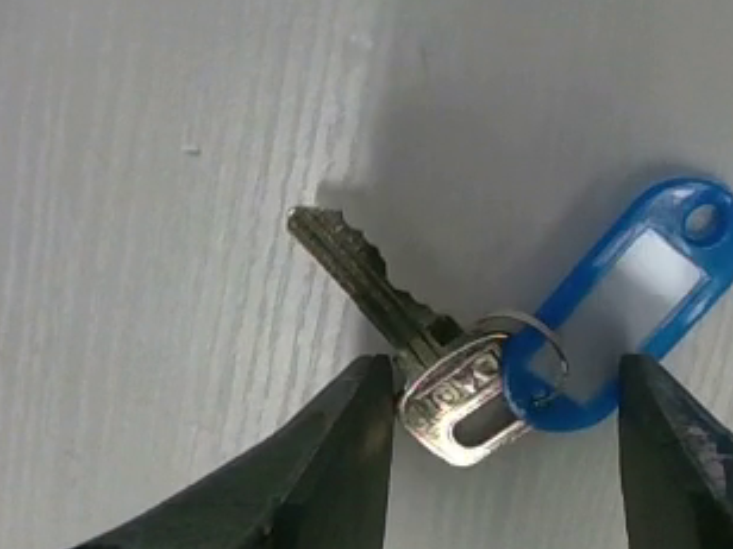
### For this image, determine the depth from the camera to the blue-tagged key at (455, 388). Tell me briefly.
It's 15.1 cm away.

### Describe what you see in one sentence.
A metal key on a ring with a blue plastic tag is between two dark gripper fingers, above a pale surface with a wood-grain texture.

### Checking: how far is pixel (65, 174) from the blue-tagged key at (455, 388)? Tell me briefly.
Straight line: 7.1 cm.

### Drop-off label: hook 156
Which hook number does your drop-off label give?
Hook 156

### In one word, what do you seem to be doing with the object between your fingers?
Grasping

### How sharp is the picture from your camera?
Slightly soft and blurry

